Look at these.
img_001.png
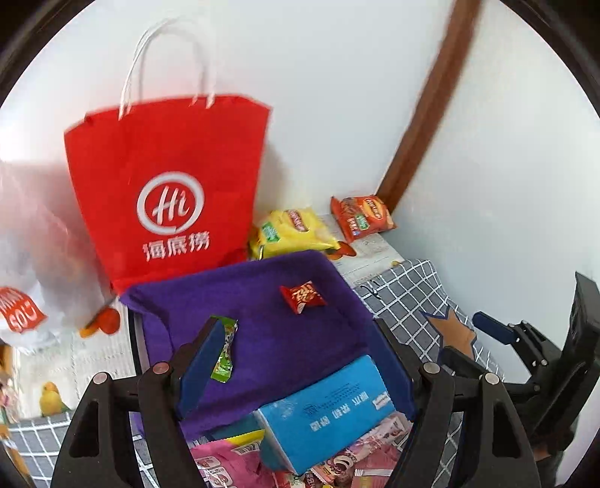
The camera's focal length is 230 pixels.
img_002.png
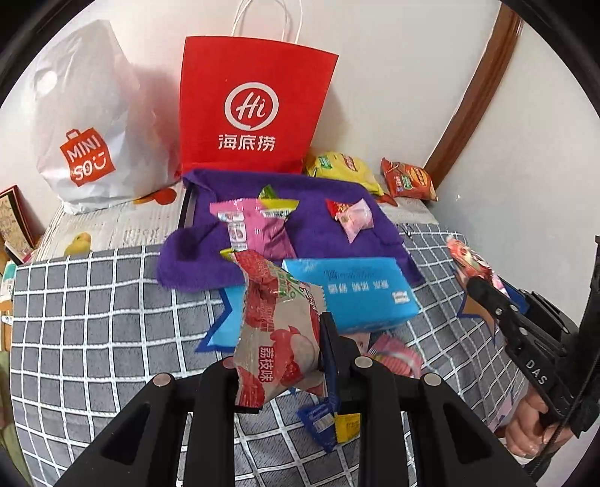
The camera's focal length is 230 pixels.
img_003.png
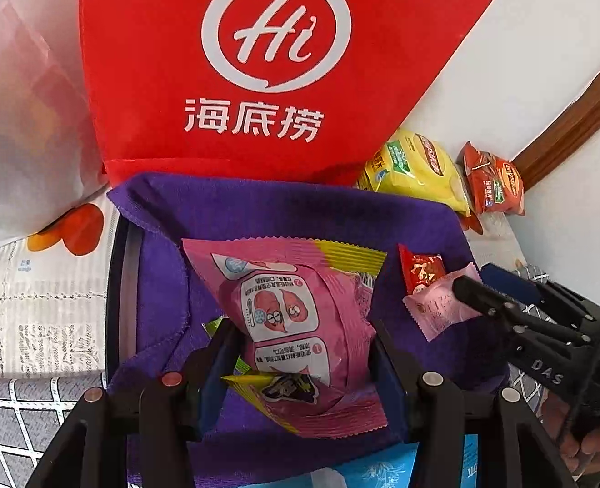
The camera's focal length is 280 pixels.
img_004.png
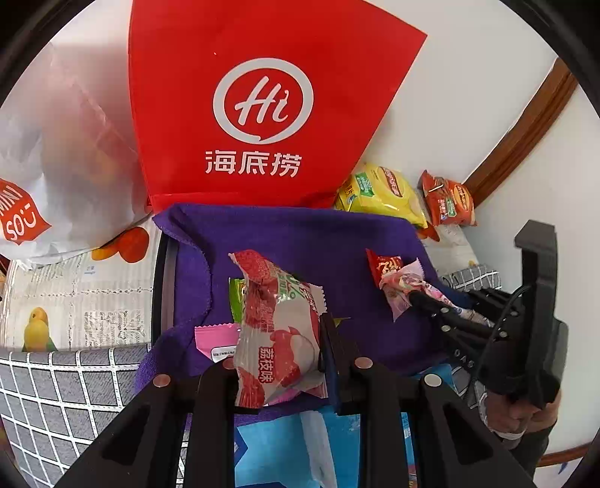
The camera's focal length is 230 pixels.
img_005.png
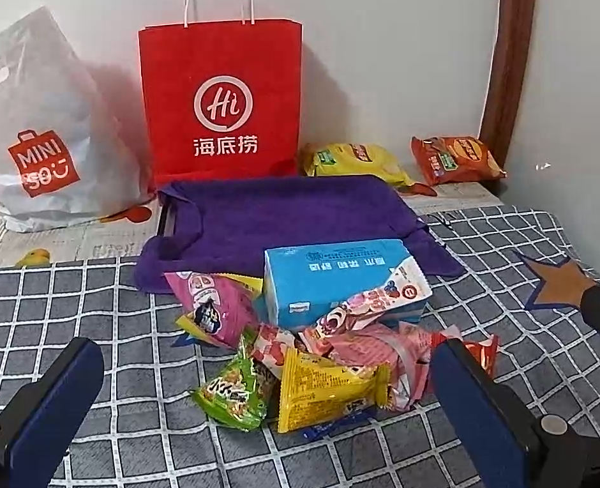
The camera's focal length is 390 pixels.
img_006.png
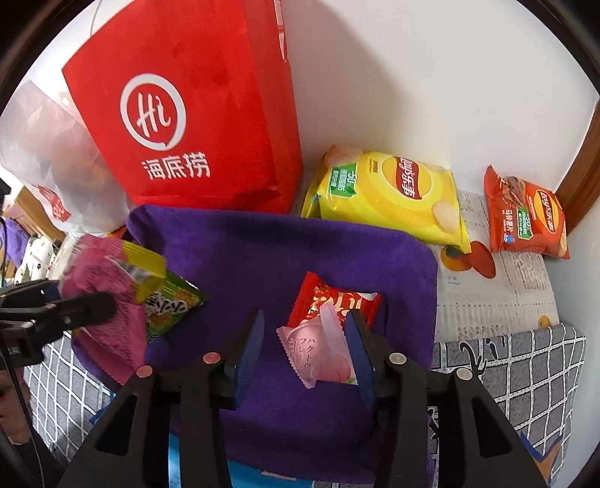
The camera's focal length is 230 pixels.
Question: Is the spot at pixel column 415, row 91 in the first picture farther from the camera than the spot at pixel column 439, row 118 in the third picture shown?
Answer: yes

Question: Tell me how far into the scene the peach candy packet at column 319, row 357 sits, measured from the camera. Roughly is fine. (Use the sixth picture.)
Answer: 0.15 m

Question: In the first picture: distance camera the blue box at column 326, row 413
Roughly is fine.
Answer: 0.21 m

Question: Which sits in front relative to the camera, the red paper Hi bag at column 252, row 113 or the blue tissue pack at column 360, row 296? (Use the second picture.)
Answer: the blue tissue pack

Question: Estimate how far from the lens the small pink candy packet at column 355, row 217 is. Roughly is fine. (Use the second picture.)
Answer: 0.37 m

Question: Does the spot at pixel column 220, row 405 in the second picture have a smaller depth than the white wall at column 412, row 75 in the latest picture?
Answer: yes

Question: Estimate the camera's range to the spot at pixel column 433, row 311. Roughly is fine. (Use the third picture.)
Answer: 0.22 m

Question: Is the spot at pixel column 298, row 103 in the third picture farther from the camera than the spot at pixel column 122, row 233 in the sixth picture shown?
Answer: no

